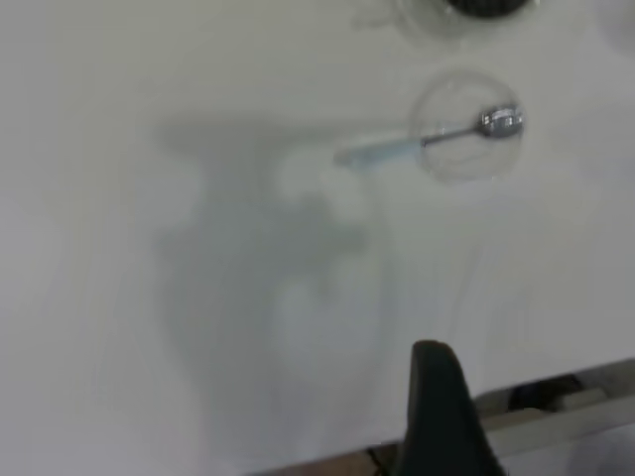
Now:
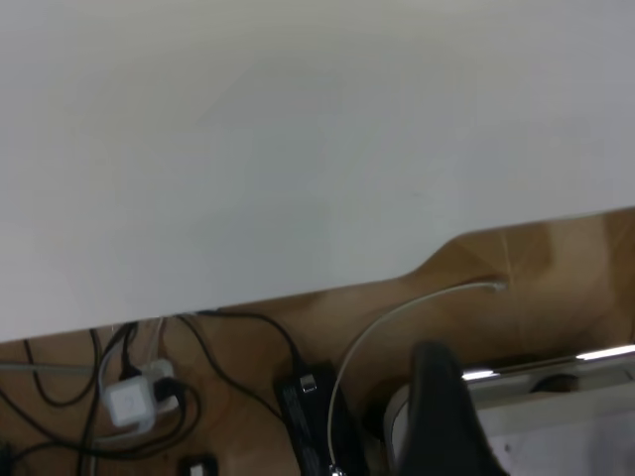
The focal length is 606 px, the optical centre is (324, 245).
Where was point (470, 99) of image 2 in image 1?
[482, 280]
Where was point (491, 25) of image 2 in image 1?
[500, 212]
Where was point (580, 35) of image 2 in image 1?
[579, 215]
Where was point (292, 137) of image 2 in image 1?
[329, 326]
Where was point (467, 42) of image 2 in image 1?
[479, 229]
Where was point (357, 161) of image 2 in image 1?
[386, 341]
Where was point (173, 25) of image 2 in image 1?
[215, 236]
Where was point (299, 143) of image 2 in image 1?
[335, 330]
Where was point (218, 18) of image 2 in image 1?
[256, 226]
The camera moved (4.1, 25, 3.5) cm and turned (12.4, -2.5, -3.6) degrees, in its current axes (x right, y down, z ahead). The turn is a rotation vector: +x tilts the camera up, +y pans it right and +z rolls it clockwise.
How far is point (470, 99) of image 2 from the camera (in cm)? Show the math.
In image 1: (482, 280)
Lens distortion: small
With the camera's turn undone = (482, 280) rotated by (-12.4, 2.5, 3.6) degrees = (511, 428)
Shift in y = 428 - 99 = 329 px
Pixels from centre = 428 - 245 = 183 px
Depth = (focal length * move down - pixels from centre * move ahead) / shift = (606 * 25 - 183 * 3.5) / 329 = (15150 - 640.5) / 329 = 14509.5 / 329 = 44.1 cm
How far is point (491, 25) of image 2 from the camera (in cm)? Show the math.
In image 1: (500, 212)
Lens distortion: small
With the camera's turn undone = (500, 212) rotated by (-12.4, 2.5, 3.6) degrees = (529, 357)
Shift in y = 357 - 25 = 332 px
Pixels from centre = 357 - 245 = 112 px
Depth = (focal length * move down - pixels from centre * move ahead) / shift = (606 * 25 - 112 * 3.5) / 332 = (15150 - 392) / 332 = 14758 / 332 = 44.5 cm
